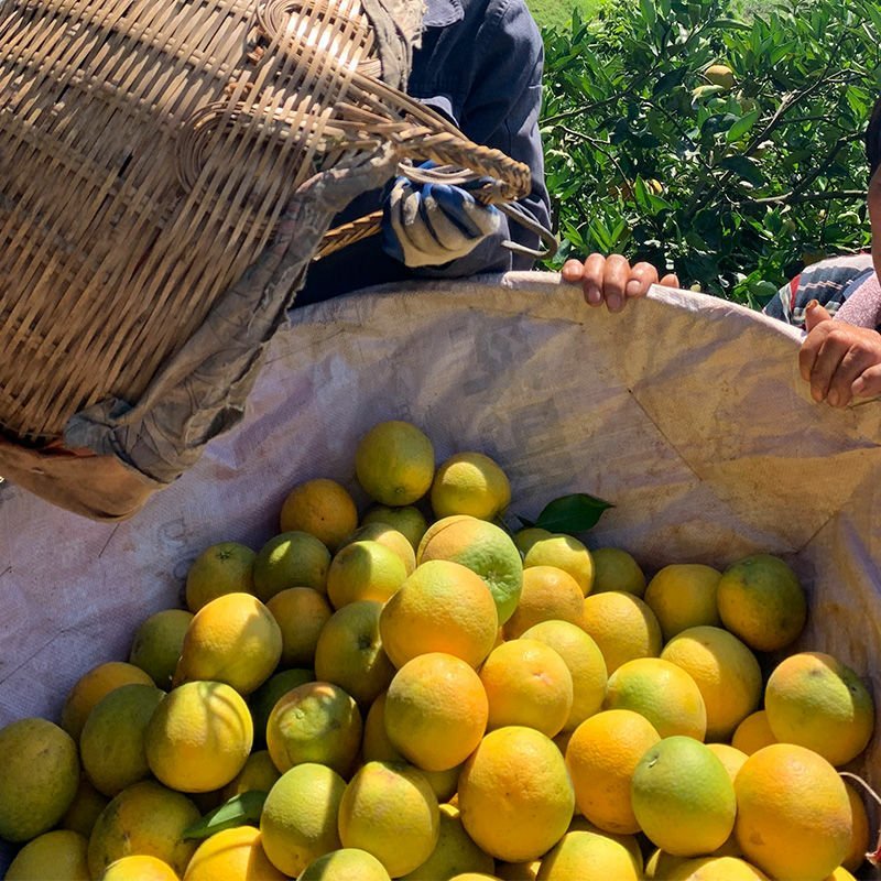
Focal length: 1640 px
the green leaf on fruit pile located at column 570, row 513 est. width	3cm
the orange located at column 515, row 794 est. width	8cm
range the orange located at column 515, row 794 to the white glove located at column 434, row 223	41cm
